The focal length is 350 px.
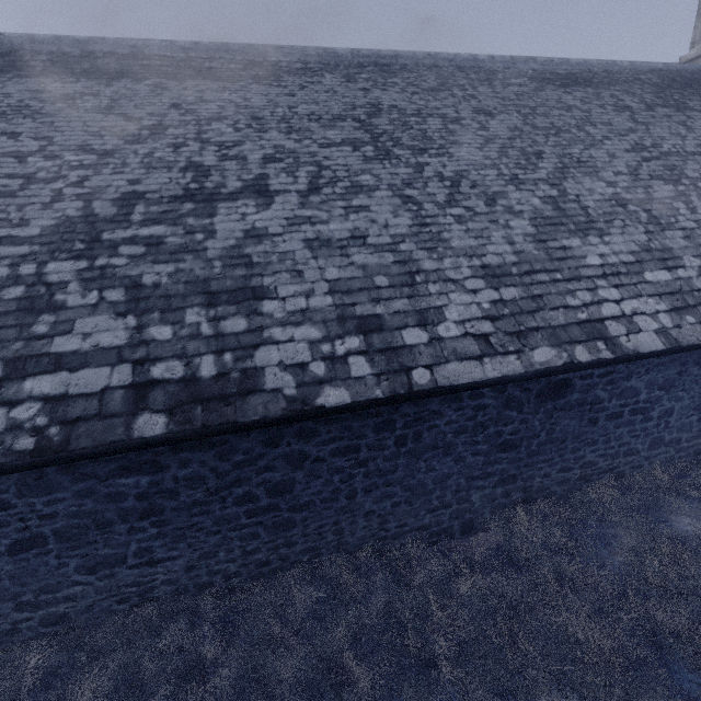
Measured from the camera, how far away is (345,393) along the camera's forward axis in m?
4.26

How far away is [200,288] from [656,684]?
265 inches

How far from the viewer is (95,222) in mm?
5156

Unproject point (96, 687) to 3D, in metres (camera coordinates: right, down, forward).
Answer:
(-2.82, 3.75, 3.90)

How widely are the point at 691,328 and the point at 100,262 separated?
889cm

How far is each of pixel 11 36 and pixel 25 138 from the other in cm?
340

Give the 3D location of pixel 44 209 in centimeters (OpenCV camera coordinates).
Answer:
(-453, -208, 519)

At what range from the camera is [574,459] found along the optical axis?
5.80 metres

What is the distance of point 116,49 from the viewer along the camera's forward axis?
760 centimetres

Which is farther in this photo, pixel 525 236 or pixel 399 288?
pixel 525 236

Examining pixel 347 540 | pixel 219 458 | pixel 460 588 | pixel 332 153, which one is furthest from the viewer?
pixel 332 153

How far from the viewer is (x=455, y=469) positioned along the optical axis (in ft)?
17.1

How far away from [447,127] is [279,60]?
434 cm

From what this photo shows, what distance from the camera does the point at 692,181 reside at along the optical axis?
303 inches

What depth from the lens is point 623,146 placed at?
8.05 m

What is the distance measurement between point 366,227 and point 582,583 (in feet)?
19.2

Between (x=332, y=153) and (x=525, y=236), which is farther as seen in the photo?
(x=332, y=153)

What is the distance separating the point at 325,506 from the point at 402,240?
4.19 meters

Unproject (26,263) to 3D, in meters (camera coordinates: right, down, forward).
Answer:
(-4.30, -1.16, 4.66)

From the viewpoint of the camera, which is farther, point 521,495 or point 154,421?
point 521,495

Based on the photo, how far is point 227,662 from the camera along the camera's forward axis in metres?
3.99

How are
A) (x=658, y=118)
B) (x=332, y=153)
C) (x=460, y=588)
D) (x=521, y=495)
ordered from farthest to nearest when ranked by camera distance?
1. (x=658, y=118)
2. (x=332, y=153)
3. (x=521, y=495)
4. (x=460, y=588)

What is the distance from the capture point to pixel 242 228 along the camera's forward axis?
5398 mm
